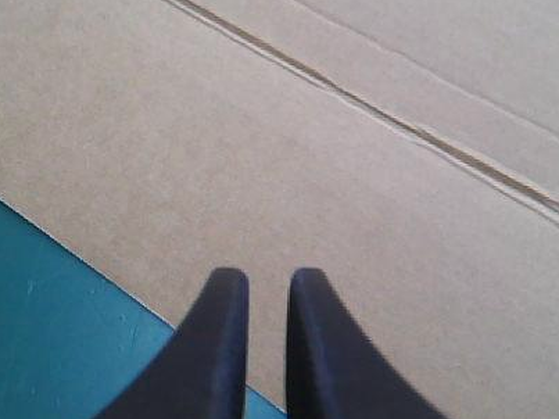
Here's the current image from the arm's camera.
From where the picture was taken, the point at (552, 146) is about 25.7cm away.
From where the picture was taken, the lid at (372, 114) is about 26.3cm away.
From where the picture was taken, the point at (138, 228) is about 24.9cm away.
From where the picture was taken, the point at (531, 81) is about 26.7cm away.
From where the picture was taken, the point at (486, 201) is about 25.0cm away.
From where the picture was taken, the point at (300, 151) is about 25.8cm away.
